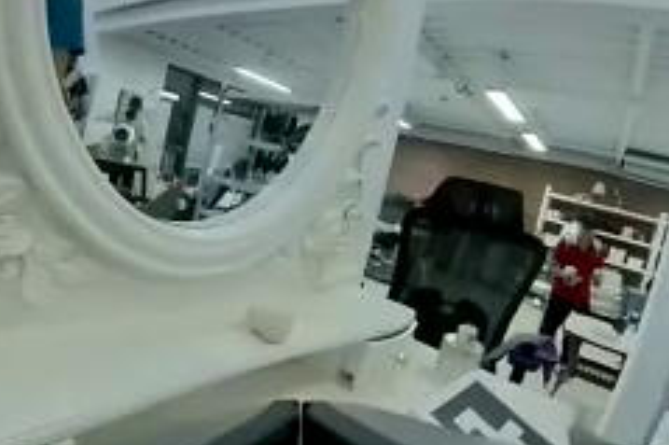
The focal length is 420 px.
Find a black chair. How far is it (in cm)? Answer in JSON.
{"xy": [474, 258], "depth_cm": 137.0}
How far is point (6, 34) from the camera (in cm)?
25.7
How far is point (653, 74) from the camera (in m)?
2.798
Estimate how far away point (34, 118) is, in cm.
28.9
